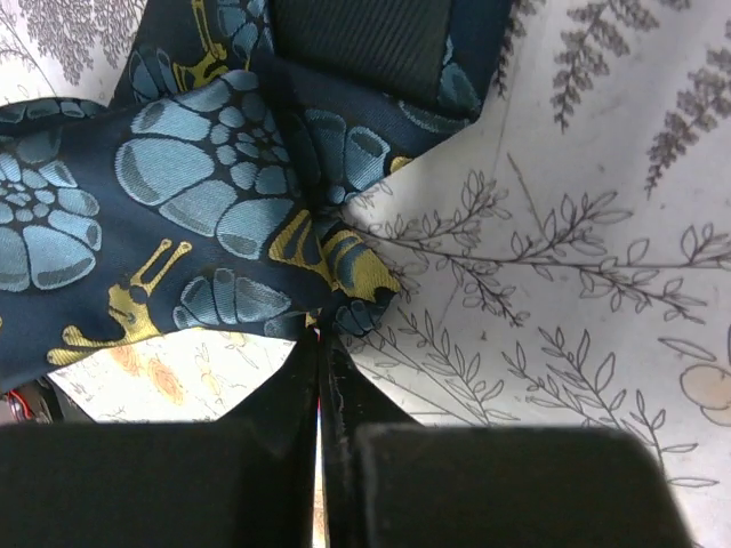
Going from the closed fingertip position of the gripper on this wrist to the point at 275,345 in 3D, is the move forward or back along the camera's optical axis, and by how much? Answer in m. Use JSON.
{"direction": "forward", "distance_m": 0.021}

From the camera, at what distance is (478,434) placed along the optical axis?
0.034 meters

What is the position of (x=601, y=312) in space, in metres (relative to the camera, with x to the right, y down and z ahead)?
(0.046, 0.008, 0.101)

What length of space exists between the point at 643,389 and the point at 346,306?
0.226ft

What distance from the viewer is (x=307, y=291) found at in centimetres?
11.9

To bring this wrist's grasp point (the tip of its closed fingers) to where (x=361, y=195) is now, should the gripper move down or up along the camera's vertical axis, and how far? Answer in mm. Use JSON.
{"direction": "up", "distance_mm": 39}

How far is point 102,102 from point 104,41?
2.3 cm

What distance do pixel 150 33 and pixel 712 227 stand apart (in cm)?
13.9

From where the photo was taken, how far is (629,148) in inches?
3.43

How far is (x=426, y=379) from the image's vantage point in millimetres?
136

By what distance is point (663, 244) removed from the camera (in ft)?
0.296

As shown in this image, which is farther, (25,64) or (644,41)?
(25,64)

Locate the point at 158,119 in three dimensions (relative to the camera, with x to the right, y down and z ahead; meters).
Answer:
(-0.046, -0.034, 0.106)

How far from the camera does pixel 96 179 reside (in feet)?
0.355

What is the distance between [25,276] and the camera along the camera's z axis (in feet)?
0.382

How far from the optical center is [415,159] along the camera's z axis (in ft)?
0.361

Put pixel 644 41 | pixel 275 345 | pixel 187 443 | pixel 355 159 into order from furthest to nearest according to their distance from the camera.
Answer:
pixel 275 345 > pixel 355 159 > pixel 644 41 > pixel 187 443

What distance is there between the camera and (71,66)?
0.170 meters

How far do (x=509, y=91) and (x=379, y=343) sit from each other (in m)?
0.074

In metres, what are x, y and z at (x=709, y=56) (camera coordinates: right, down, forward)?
(0.050, -0.032, 0.076)

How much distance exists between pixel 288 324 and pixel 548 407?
0.212 ft

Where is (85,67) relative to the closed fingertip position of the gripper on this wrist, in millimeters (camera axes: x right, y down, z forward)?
(-86, -93, 18)

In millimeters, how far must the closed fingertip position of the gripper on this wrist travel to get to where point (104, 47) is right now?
119

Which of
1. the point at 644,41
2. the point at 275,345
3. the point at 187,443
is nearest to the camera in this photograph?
the point at 187,443

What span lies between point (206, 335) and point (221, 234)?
0.095m

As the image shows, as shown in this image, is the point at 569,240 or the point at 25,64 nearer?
the point at 569,240

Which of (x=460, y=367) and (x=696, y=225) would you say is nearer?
(x=696, y=225)
